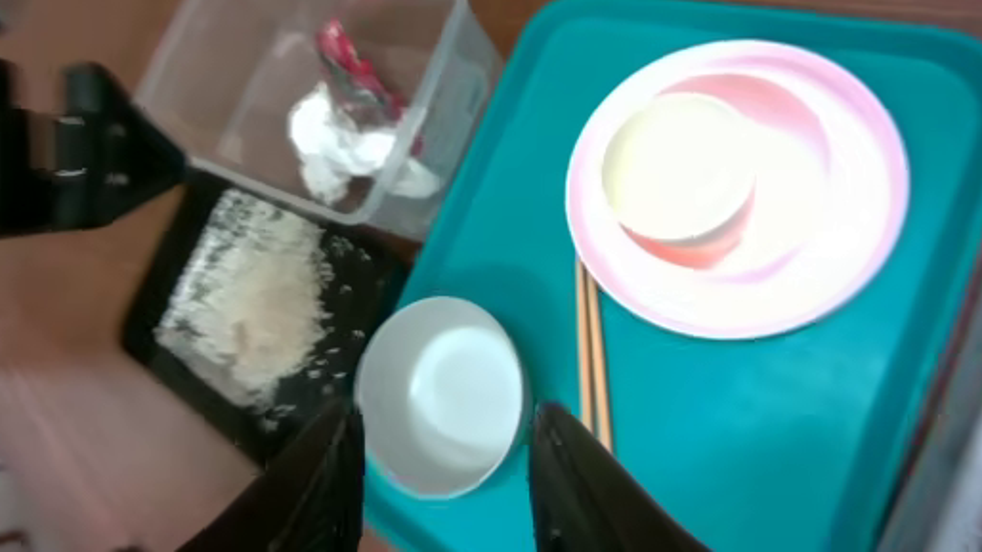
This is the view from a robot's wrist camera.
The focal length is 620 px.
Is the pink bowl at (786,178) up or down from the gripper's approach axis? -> down
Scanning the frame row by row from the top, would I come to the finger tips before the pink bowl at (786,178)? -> no
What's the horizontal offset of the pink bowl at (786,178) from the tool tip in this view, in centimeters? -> right 17.5 centimeters
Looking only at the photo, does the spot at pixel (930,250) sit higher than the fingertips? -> yes
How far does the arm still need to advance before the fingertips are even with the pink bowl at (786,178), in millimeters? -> around 224 millimeters
